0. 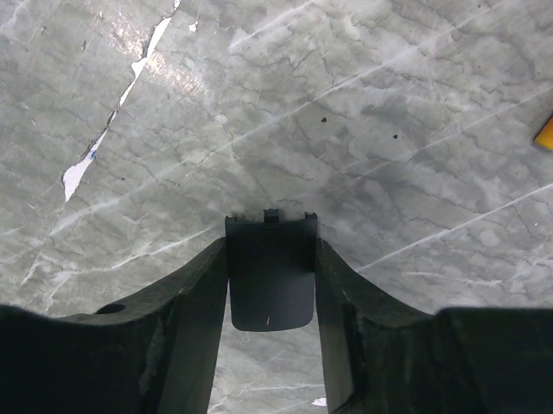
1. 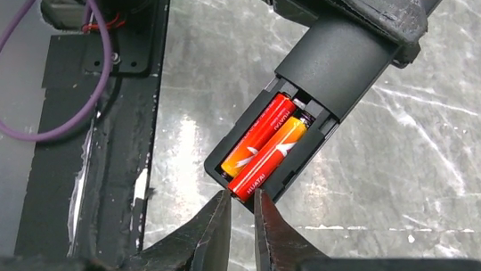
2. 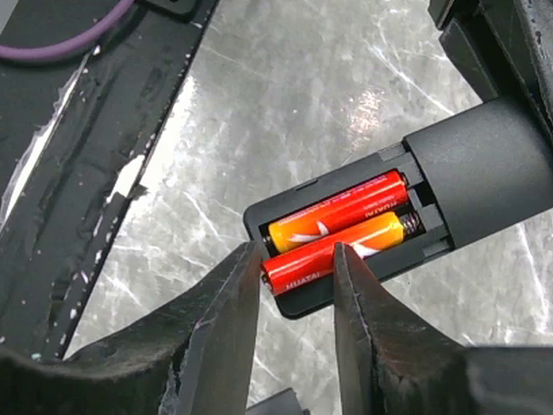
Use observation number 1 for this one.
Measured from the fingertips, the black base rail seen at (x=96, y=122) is 27.2 cm away.
